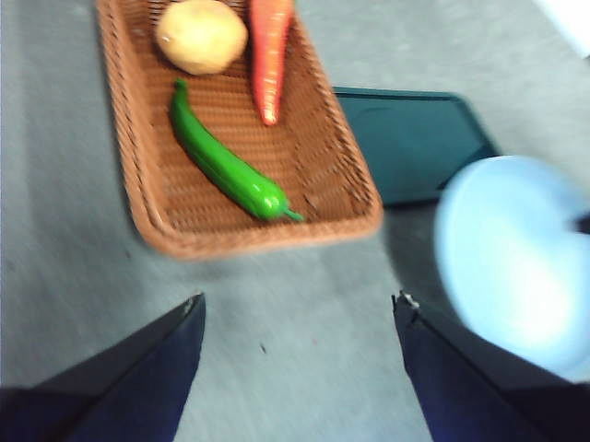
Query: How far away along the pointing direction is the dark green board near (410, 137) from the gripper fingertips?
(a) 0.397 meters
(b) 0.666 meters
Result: a
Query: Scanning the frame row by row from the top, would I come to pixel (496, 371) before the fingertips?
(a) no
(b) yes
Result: a
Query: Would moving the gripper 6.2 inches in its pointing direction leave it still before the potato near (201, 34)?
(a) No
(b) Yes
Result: b
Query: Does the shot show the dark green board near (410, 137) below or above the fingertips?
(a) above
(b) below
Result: a
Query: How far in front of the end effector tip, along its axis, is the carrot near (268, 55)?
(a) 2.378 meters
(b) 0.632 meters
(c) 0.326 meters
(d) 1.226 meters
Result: c
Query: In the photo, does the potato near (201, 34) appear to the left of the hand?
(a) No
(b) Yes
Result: b
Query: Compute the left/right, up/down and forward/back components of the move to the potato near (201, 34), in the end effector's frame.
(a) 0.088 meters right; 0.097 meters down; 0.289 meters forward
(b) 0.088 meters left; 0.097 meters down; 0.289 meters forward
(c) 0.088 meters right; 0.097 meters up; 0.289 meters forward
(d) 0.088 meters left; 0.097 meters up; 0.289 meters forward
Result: d
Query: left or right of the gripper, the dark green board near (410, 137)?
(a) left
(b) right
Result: b
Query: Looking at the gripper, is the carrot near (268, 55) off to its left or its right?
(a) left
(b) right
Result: a
